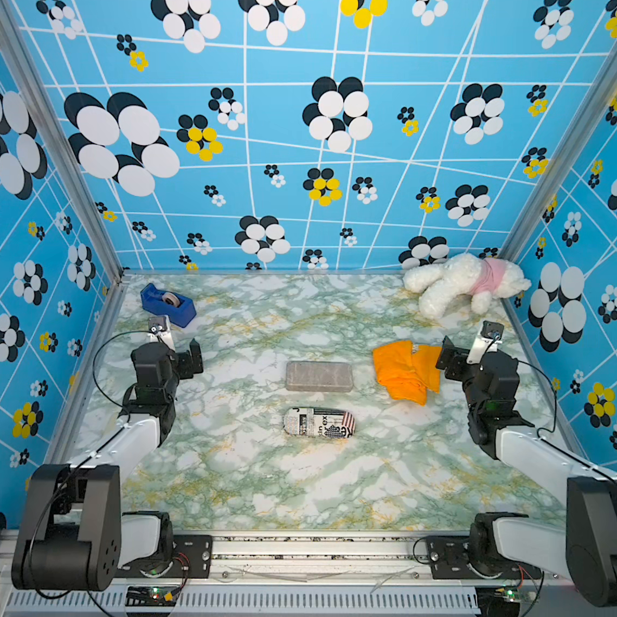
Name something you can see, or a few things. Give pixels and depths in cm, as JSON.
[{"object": "newspaper print eyeglass case", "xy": [305, 422], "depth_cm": 88.5}, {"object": "grey rectangular case", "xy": [322, 377], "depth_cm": 96.6}, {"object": "blue tape dispenser", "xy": [171, 306], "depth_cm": 107.0}, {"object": "white plush dog toy", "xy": [479, 280], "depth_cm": 108.3}]
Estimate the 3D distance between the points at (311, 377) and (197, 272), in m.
0.526
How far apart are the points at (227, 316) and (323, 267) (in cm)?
35.2
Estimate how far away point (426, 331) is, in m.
1.085
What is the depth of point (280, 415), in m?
0.935
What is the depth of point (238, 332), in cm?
108.7
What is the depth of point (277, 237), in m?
1.181
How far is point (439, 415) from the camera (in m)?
0.939
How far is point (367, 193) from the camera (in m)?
1.068
